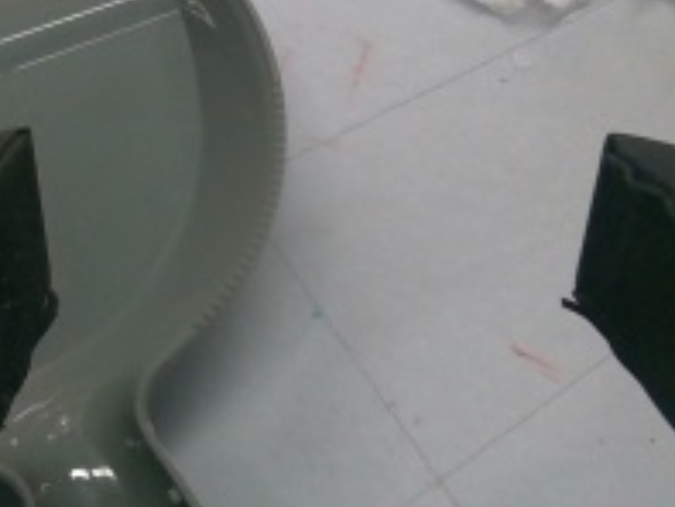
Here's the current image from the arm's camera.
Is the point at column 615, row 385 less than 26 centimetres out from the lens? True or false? true
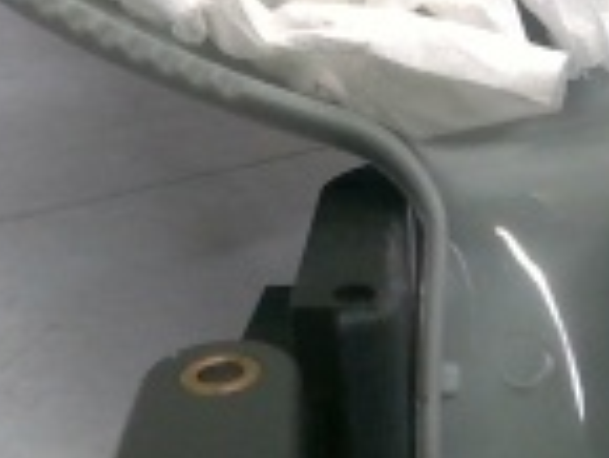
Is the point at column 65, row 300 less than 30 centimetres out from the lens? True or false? true
